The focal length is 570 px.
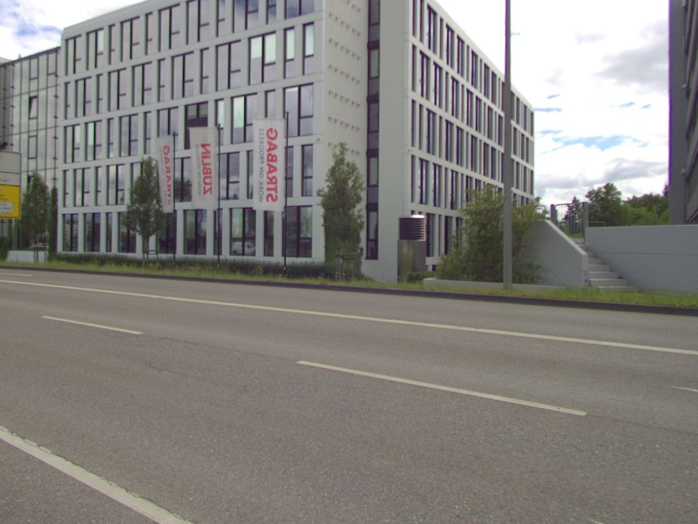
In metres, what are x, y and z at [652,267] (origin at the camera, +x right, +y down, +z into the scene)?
(8.47, 0.09, 17.40)

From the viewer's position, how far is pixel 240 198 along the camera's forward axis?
1382 inches

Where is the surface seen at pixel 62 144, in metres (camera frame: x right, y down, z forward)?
(-23.30, -9.30, 43.43)

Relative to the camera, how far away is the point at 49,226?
37.3m

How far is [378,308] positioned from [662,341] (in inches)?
181

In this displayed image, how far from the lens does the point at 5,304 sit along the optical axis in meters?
11.6

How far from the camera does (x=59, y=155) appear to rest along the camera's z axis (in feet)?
143

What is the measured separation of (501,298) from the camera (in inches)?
476

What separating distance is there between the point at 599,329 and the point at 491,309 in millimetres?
2307

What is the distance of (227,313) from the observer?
406 inches

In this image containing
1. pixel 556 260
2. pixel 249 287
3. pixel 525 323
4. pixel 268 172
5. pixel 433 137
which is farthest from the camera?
pixel 433 137

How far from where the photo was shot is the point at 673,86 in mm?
49144

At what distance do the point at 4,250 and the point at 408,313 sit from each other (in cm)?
5073

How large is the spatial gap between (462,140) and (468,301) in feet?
123

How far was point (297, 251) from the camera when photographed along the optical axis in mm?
33296

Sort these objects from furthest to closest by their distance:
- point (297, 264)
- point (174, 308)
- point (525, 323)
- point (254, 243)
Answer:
point (254, 243) → point (297, 264) → point (174, 308) → point (525, 323)

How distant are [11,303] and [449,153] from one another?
1475 inches

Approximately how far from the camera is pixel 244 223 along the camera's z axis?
3546 centimetres

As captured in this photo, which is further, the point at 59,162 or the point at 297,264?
the point at 59,162

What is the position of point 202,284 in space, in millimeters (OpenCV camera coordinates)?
(-4276, 654, 16254)

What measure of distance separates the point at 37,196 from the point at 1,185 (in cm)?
951

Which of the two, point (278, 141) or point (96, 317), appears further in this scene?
point (278, 141)

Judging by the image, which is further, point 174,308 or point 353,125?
point 353,125
